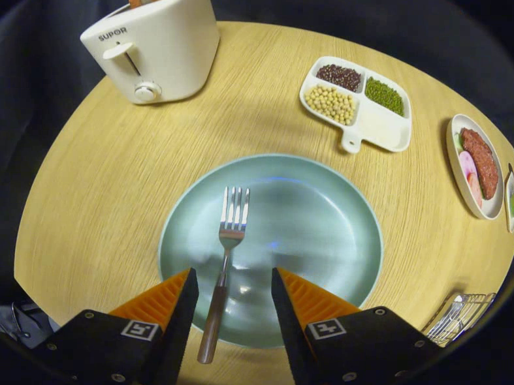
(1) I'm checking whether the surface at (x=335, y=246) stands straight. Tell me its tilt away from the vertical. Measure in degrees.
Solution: 83
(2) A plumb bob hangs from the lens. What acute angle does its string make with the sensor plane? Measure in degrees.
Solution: 73
